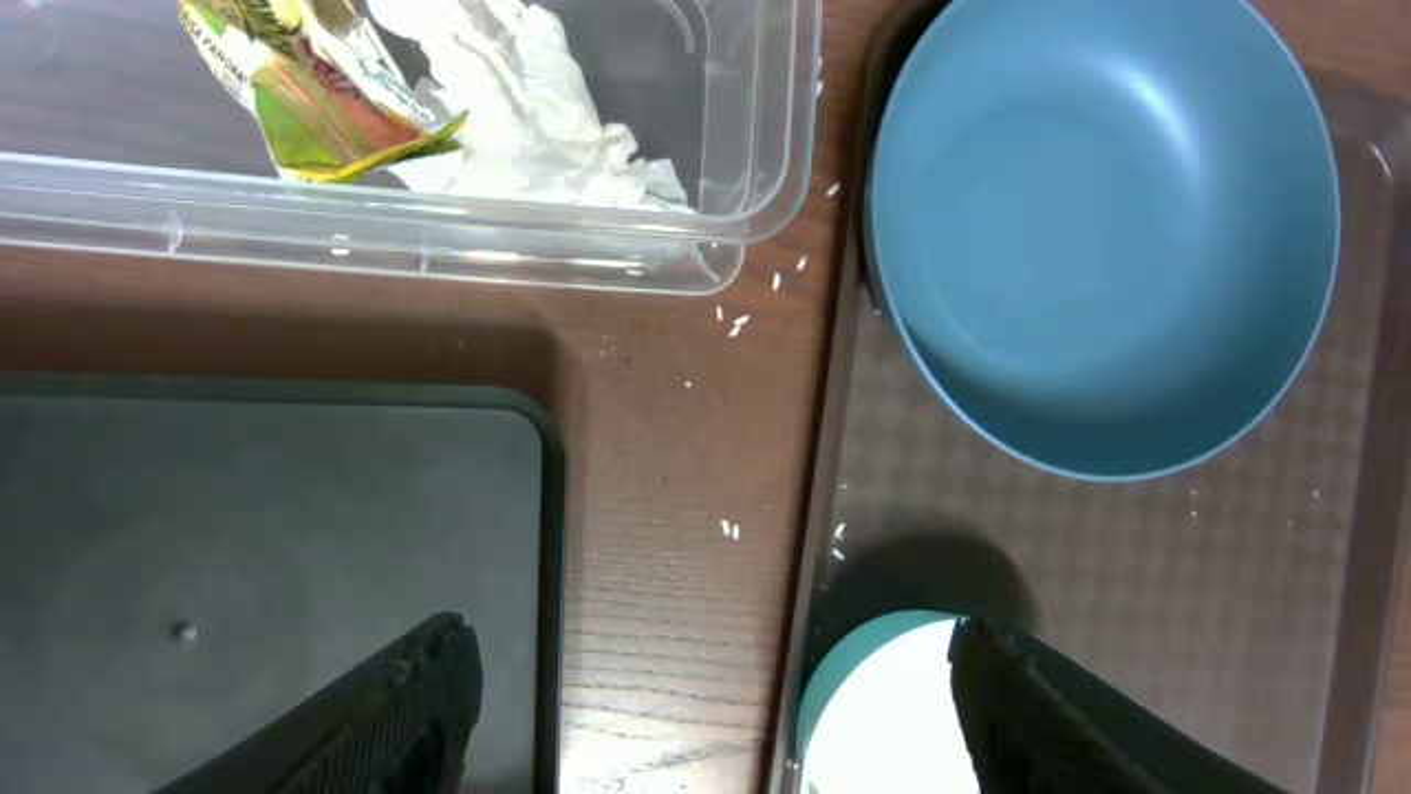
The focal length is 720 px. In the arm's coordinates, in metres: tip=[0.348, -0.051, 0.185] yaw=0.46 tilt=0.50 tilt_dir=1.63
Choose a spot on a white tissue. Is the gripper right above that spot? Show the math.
White tissue: at (541, 155)
Spot straight below the gripper: (606, 481)
Error right in the picture ≈ -0.025 m
Error up in the picture ≈ 0.109 m
Picture right, in the arm's axes = (cos(yaw), sin(yaw)) = (cos(0.46), sin(0.46)) = (0.896, 0.444)
Picture up, in the arm's axes = (-sin(yaw), cos(yaw)) = (-0.444, 0.896)
Move = error right × picture right + error up × picture up = -0.025 × (0.896, 0.444) + 0.109 × (-0.444, 0.896) = (-0.071, 0.087) m
New position = tip + move = (0.348, -0.051) + (-0.071, 0.087) = (0.277, 0.036) m
Length of the move = √((-0.071)² + 0.087²) = 0.112 m
Lined up (within 0.02 m)? 0.112 ≥ 0.02, so no
